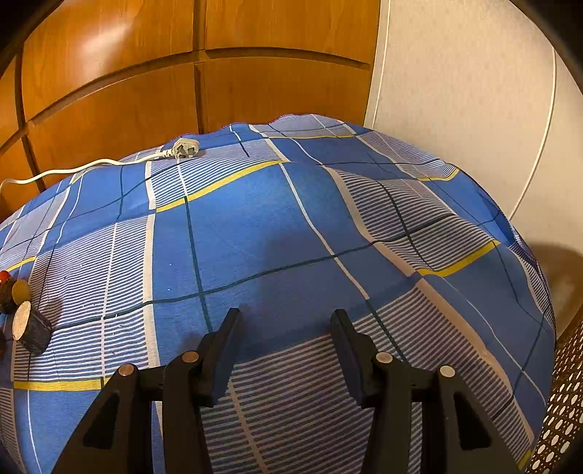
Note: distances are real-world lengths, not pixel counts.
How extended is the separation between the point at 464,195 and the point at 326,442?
0.371 meters

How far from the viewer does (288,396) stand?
9.4 centimetres

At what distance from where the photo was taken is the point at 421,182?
274 millimetres

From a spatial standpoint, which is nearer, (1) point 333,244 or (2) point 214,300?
(2) point 214,300

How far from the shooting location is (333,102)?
420mm

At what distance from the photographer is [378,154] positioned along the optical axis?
1.047 feet

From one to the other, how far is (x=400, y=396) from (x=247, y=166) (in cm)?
20.7

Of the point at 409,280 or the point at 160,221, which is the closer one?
the point at 409,280

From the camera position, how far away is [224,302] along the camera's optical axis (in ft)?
0.427

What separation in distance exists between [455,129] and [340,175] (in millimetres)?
328

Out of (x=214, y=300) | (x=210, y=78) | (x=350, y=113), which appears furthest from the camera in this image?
(x=350, y=113)

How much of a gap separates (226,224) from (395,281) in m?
0.137

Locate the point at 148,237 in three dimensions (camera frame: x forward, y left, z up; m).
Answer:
(0.164, 0.118, 0.014)

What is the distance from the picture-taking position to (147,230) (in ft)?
0.555

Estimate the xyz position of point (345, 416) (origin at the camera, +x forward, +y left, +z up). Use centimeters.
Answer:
(8.6, -2.9, -8.0)

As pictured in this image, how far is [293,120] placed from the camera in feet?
1.281

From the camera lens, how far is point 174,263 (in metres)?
0.147

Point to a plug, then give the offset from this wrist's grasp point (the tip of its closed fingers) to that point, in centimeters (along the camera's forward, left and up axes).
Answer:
(186, 148), offset (12.5, 13.6, 17.7)
